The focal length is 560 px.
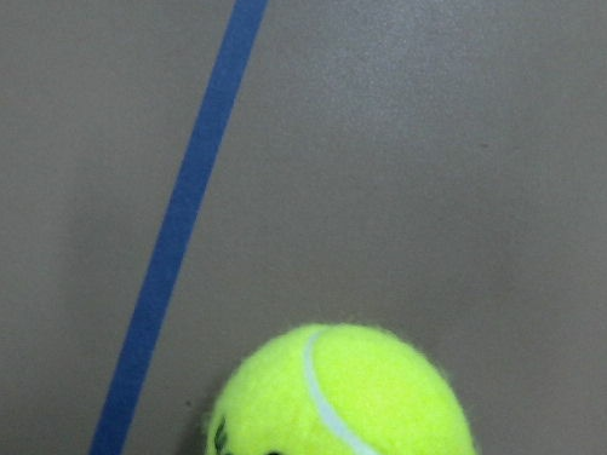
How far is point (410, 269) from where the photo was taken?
19.6 centimetres

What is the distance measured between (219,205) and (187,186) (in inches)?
0.50

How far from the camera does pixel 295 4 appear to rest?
0.626 feet

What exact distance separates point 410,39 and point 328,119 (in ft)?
0.133

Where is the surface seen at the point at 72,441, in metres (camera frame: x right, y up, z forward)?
(-0.077, -0.071, 0.188)

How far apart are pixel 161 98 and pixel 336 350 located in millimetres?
108

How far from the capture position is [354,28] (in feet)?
0.632

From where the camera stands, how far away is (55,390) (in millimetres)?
187

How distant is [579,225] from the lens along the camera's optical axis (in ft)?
0.658

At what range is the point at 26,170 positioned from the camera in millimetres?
185

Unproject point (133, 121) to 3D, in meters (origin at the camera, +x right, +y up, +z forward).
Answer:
(-0.058, 0.036, 0.187)

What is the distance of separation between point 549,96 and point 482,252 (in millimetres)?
61

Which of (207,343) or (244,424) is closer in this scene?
(244,424)

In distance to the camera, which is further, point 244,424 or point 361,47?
point 361,47

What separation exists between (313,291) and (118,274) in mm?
66

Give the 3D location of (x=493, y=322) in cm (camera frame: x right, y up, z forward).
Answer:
(6.6, -3.3, 19.9)

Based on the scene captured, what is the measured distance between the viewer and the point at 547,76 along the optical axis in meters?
0.199

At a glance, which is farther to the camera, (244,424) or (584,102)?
(584,102)

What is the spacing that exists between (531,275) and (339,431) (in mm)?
114

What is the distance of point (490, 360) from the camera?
199 millimetres

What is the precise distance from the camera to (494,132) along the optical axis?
19.7 cm
